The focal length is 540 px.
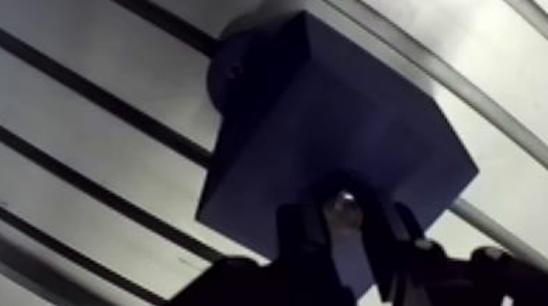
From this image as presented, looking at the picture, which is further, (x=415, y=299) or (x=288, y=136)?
(x=288, y=136)

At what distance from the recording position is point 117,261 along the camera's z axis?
0.967 ft

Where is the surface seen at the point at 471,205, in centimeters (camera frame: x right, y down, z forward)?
(10.7, 2.8, 27.8)

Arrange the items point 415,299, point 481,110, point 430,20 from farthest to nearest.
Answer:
point 481,110 > point 430,20 > point 415,299

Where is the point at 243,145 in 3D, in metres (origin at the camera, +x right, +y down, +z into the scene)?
(-0.010, -0.003, 0.183)

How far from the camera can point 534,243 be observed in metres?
0.281

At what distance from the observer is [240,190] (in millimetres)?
186

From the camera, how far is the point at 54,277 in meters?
0.305

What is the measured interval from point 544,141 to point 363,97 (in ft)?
0.453

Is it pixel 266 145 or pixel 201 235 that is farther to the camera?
pixel 201 235

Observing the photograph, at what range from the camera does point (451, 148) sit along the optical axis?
0.596ft

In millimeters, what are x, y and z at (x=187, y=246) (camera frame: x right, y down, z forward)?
(-47, 51, 290)

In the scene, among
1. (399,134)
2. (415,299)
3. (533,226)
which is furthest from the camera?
(533,226)

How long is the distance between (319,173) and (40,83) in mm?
151

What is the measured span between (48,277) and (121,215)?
2.92 inches

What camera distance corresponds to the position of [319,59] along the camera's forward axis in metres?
0.174

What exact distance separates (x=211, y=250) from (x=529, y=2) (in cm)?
20.9

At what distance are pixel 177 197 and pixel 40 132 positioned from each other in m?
0.079

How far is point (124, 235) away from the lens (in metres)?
0.286

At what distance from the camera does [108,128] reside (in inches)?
10.12

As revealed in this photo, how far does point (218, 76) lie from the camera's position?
0.233 metres

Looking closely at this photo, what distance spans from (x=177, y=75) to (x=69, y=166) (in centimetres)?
7.9

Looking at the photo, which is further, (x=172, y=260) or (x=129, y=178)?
(x=172, y=260)
